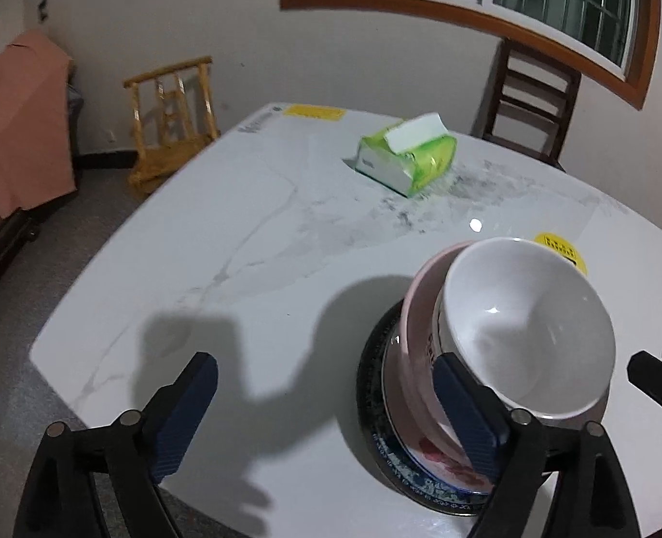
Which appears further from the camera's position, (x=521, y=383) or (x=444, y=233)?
(x=444, y=233)

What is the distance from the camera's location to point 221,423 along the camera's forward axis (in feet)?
0.651

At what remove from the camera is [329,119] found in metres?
0.560

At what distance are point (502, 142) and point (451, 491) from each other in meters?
1.160

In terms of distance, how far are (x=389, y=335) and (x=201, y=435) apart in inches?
6.59

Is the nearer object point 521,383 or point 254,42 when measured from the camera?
point 521,383

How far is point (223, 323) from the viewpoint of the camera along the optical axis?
25.8 centimetres

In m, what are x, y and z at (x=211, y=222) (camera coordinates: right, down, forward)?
(-0.151, -0.059, 0.349)

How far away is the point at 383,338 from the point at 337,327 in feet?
0.174

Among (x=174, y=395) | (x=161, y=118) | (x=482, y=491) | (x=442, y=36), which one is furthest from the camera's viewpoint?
(x=161, y=118)

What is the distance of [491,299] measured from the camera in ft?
0.586

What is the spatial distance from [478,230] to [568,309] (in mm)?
216

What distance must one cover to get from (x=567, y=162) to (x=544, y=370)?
1.272 metres

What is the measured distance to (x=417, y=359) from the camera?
140 mm

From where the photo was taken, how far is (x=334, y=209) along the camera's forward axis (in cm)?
36.4

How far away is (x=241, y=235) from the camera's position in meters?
0.334

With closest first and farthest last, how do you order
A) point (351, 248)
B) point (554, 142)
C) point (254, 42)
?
point (351, 248)
point (554, 142)
point (254, 42)

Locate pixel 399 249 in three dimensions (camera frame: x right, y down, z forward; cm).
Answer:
(7.5, -2.1, 32.0)

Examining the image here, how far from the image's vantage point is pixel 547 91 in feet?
2.405

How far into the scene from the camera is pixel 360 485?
17.1 cm

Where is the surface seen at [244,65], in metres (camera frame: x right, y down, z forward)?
(-0.364, -0.872, 1.012)

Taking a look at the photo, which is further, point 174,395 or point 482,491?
point 482,491

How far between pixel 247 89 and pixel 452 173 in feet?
3.521
